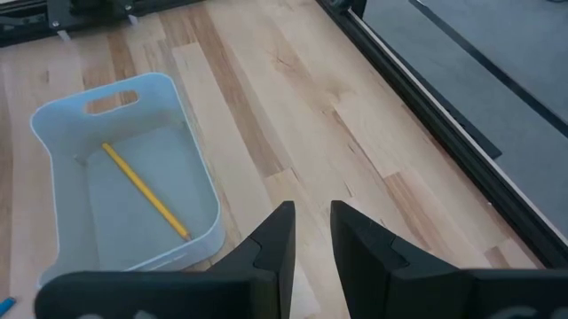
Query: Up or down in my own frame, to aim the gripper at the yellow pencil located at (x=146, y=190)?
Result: down
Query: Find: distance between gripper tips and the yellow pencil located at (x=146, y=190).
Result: 11 inches
